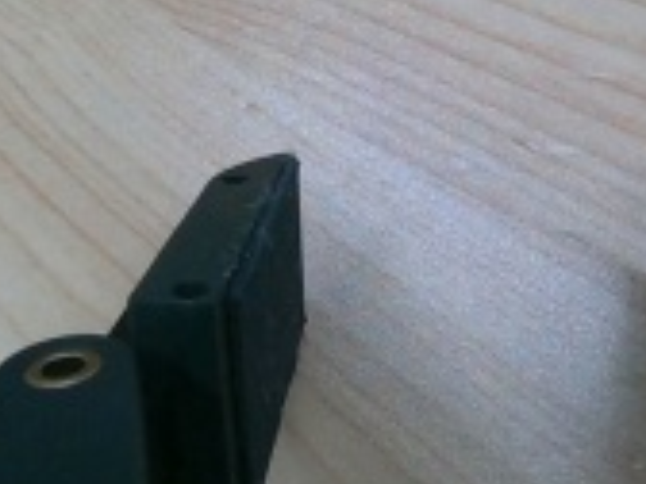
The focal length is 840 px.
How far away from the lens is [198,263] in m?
0.07

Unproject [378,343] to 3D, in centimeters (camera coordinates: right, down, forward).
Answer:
(0.7, 1.3, 10.8)

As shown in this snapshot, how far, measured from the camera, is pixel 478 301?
0.11m

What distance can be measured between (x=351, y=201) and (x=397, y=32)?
1.23 inches

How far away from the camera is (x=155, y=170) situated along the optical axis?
4.85 inches

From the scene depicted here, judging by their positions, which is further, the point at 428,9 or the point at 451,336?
the point at 428,9

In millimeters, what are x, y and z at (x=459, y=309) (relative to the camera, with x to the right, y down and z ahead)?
(18, 9, 109)

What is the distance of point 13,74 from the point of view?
0.439 ft

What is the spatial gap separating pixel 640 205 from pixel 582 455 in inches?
1.42

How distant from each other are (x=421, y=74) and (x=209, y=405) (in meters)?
0.07

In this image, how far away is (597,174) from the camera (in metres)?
0.12

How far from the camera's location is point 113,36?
0.14 metres

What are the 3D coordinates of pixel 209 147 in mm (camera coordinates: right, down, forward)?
(-16, -14, 124)

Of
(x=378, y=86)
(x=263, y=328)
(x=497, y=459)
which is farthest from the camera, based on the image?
(x=378, y=86)

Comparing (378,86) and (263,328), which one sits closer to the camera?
(263,328)

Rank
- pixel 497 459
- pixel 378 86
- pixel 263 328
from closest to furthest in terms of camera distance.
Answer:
1. pixel 263 328
2. pixel 497 459
3. pixel 378 86

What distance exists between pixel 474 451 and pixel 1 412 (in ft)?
0.19

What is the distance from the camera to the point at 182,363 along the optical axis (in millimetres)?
71

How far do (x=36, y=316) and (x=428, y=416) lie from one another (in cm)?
5.3

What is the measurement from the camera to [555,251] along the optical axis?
11.1 centimetres

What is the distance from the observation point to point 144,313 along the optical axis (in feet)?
0.23

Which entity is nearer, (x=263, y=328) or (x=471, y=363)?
(x=263, y=328)

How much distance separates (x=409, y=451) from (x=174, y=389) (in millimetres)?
40
